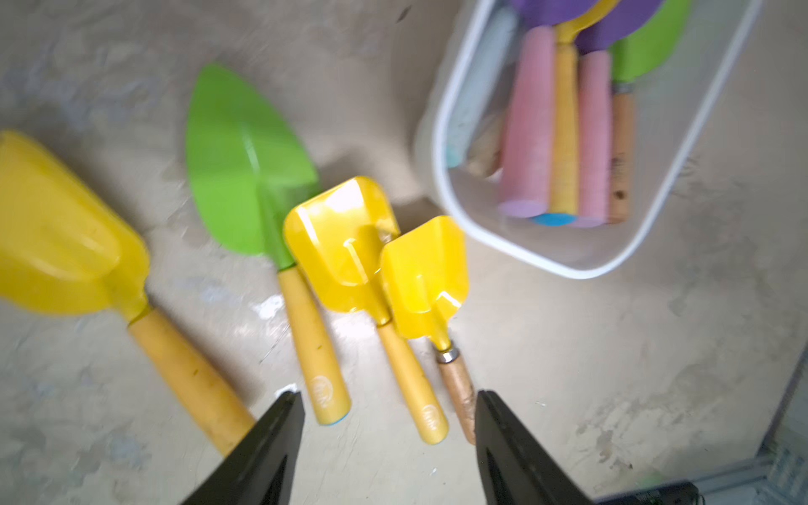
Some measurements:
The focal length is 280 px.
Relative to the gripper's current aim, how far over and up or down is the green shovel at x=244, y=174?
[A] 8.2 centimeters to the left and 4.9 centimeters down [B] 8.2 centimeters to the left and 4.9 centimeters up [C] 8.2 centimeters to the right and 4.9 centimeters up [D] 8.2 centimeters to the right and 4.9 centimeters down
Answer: B
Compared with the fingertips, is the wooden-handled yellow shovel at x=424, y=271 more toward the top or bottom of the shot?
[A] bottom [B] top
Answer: B
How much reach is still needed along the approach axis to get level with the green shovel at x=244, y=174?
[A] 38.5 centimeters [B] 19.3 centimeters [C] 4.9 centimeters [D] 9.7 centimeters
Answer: D
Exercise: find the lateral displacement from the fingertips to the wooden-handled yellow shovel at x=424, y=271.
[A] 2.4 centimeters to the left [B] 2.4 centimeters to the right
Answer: B
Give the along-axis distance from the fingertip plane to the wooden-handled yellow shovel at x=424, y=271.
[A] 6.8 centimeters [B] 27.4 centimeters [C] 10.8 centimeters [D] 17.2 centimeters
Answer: C
